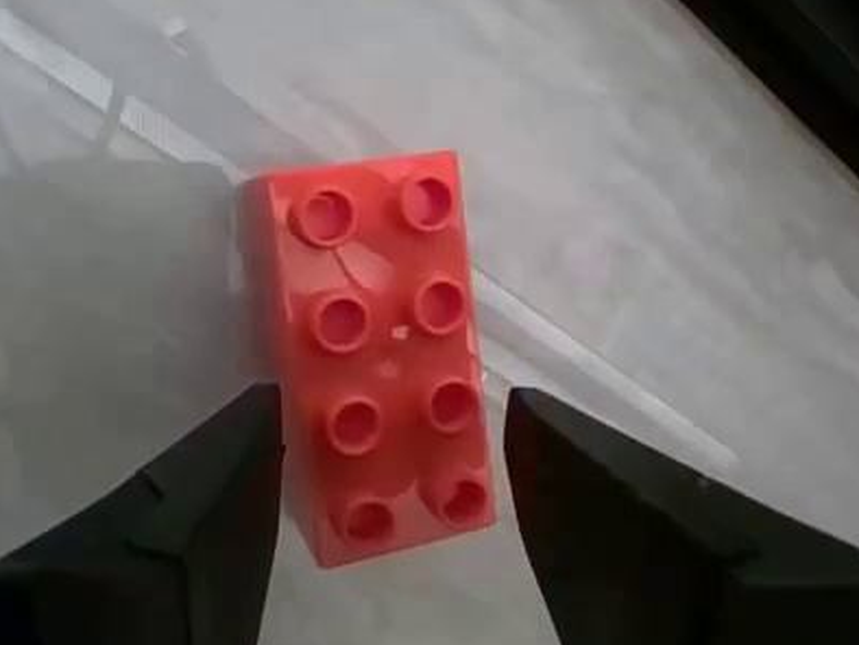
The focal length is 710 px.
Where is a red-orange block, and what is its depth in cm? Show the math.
Location: (354, 227)
Endpoints: (347, 165), (394, 550)
Size in the image = √((394 − 347)² + (550 − 165)²) = 388 px
Physical size ≈ 5.8 cm
Distance from the camera = focal length × physical size / size in the image = 710 × 5.8 / 388 = 10.6 cm
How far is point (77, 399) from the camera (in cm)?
12.3
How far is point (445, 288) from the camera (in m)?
0.11
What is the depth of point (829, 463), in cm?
16.6
